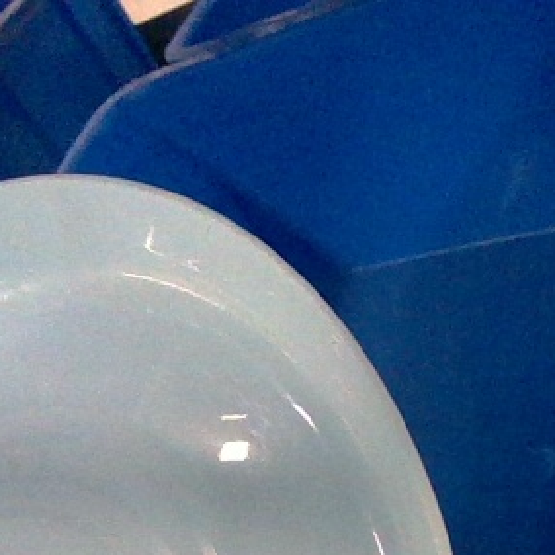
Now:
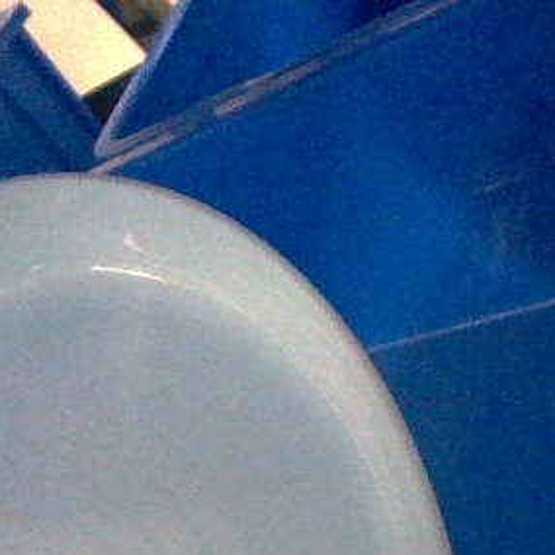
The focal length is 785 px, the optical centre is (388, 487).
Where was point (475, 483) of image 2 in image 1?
[472, 373]
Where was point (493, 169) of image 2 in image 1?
[516, 100]
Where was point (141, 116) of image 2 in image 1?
[210, 31]
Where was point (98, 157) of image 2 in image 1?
[172, 61]
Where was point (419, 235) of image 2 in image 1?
[446, 155]
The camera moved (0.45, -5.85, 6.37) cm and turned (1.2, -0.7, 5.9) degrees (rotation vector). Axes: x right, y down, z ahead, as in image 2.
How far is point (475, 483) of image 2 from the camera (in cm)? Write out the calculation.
Match in image 1: (472, 373)
Lens distortion: small
Corrected for the turn = (472, 373) rotated by (-1.2, 0.7, -5.9) degrees = (470, 381)
Parallax in y = 381 - 483 = -102 px
Pixels from centre = 381 - 487 = -106 px
Depth = (focal length · move down - pixels from centre · move ahead) / parallax = (785 · (-5.85) - (-106) · 6.37) / (-102) = (-4592.25 - (-675.22)) / (-102) = -3917.03 / (-102) = 38.4 cm
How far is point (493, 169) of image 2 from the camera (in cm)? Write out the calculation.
Match in image 1: (516, 100)
Lens distortion: small
Corrected for the turn = (516, 100) rotated by (-1.2, 0.7, -5.9) degrees = (485, 108)
Parallax in y = 108 - 169 = -61 px
Pixels from centre = 108 - 487 = -379 px
Depth = (focal length · move down - pixels from centre · move ahead) / parallax = (785 · (-5.85) - (-379) · 6.37) / (-61) = (-4592.25 - (-2414.23)) / (-61) = -2178.02 / (-61) = 35.7 cm
